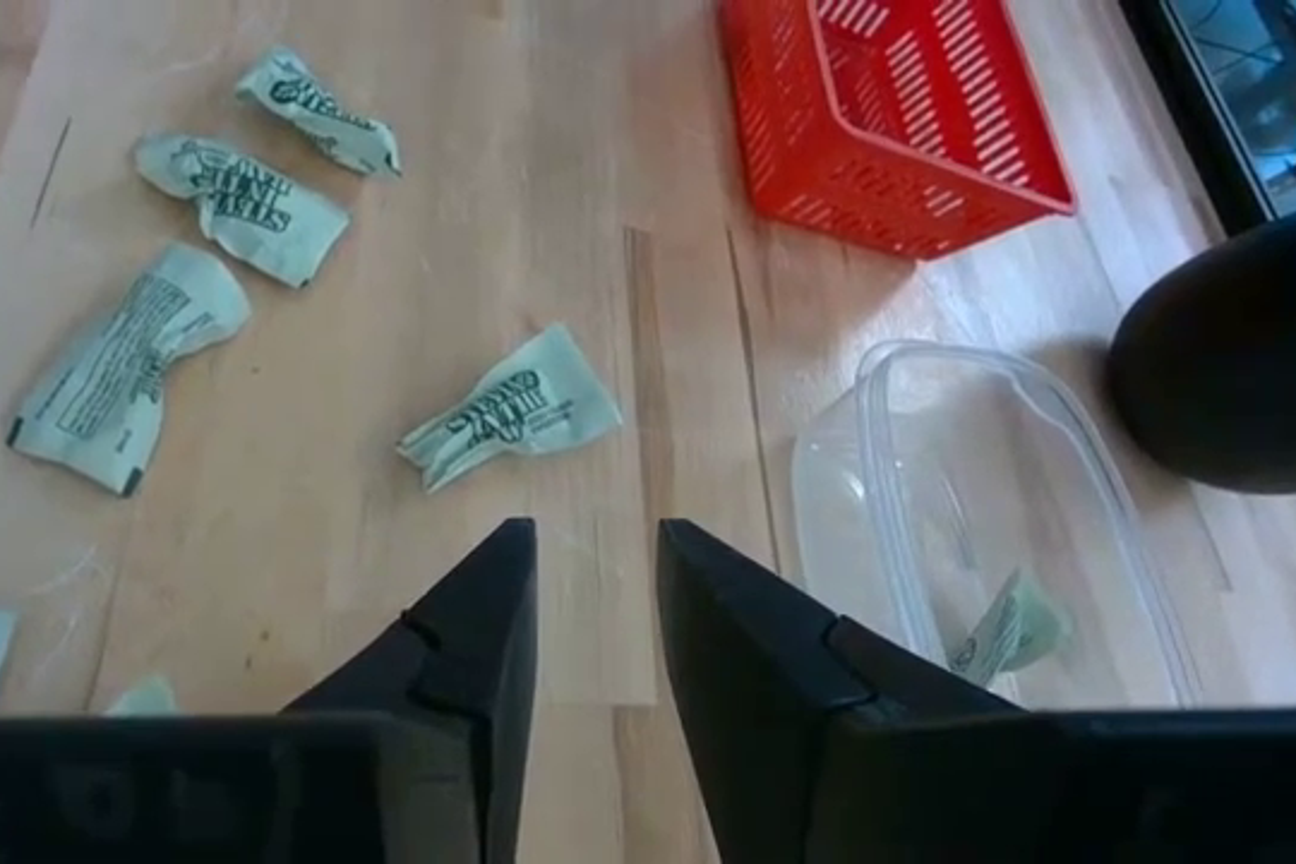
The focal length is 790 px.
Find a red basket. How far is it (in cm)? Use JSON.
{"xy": [898, 152], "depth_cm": 25.1}
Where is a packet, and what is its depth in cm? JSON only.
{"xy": [536, 409], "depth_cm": 21.2}
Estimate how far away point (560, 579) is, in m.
0.207
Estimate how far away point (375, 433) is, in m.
0.203
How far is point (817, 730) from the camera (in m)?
0.061
